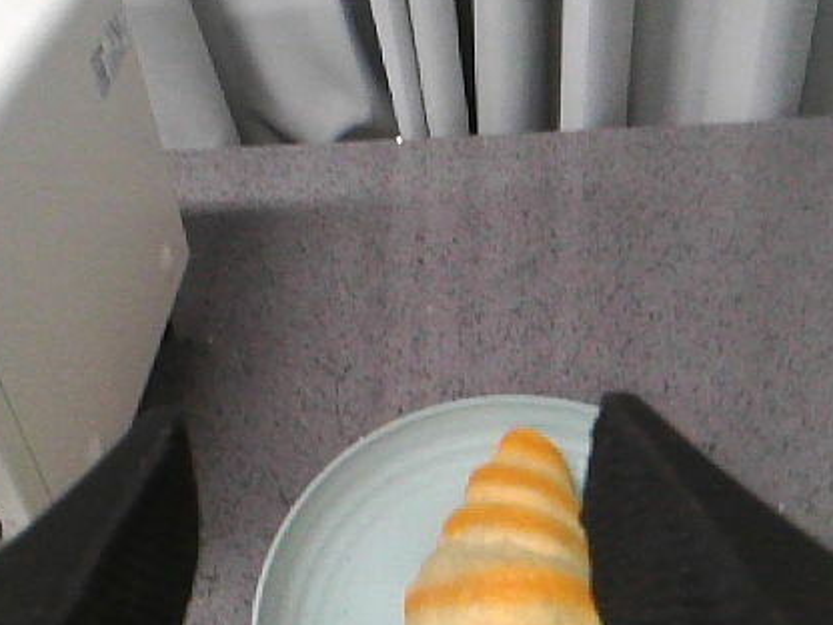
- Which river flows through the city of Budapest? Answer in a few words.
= The Danube River
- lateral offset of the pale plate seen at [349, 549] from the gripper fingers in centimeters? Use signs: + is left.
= +1.7
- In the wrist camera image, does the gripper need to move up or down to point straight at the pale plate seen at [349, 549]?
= down
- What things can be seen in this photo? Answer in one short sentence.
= A ridged orange-and-cream item on a pale plate, a speckled grey surface, a large off-white object, grey folded fabric and dark gripper fingers are in view.
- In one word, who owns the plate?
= Unknown
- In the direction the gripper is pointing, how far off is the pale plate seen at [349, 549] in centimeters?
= 23.2
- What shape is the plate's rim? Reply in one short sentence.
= The plate's rim is curved and looks round.
